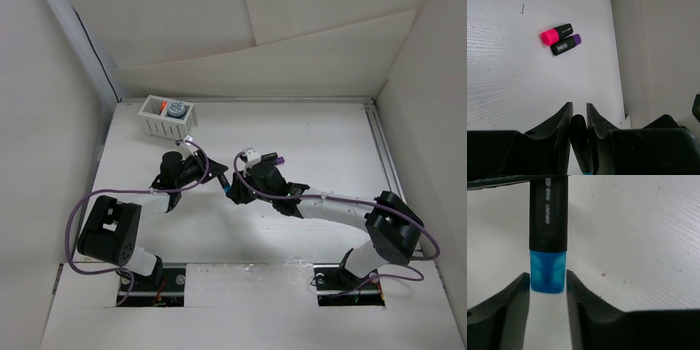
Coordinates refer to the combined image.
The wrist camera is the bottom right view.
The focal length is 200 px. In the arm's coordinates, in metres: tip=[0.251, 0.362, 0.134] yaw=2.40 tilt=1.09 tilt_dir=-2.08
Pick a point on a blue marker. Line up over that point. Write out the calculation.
Blue marker: at (548, 228)
Where the gripper would land: (548, 275)
Gap right in the picture ≈ 0.012 m
Gap up in the picture ≈ 0.030 m
Picture right, in the arm's axes = (cos(yaw), sin(yaw)) = (cos(2.40), sin(2.40)) = (-0.737, 0.675)
Picture up, in the arm's axes = (-sin(yaw), cos(yaw)) = (-0.675, -0.737)
Move = gap right × picture right + gap up × picture up = 0.012 × (-0.737, 0.675) + 0.030 × (-0.675, -0.737) = (-0.029, -0.014) m
Goal = tip + move = (0.251, 0.362) + (-0.029, -0.014) = (0.222, 0.348) m
Distance to move = √((-0.029)² + (-0.014)²) = 0.032 m
Lined up before moving (within 0.02 m)? 0.032 ≥ 0.02, so no
